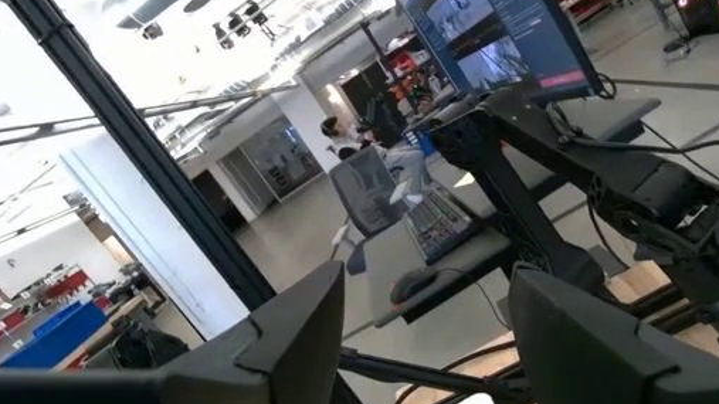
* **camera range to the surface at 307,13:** 4.99 meters
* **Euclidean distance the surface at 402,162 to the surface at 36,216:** 3.54 meters
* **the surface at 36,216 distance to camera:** 4.52 meters
